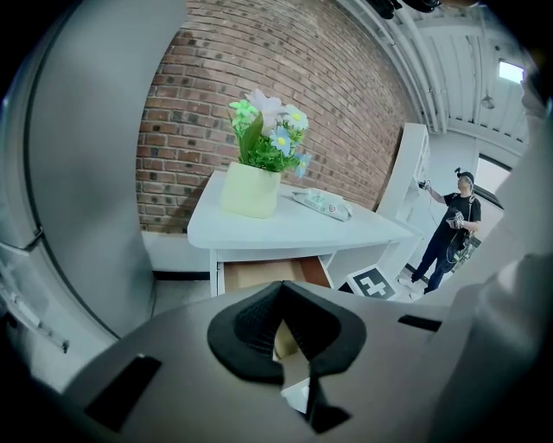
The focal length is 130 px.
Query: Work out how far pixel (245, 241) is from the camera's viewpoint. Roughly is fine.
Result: In this image, the depth of pixel (245, 241) is roughly 14 cm.
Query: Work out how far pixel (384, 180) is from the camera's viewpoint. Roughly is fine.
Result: In this image, the depth of pixel (384, 180) is roughly 128 cm.
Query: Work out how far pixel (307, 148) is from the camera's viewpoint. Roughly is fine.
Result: In this image, the depth of pixel (307, 148) is roughly 74 cm.
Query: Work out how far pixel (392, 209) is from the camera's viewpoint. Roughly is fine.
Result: In this image, the depth of pixel (392, 209) is roughly 120 cm.
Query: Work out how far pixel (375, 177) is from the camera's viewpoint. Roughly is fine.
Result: In this image, the depth of pixel (375, 177) is roughly 117 cm.
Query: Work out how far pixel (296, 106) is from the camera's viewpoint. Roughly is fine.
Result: In this image, the depth of pixel (296, 106) is roughly 59 cm.
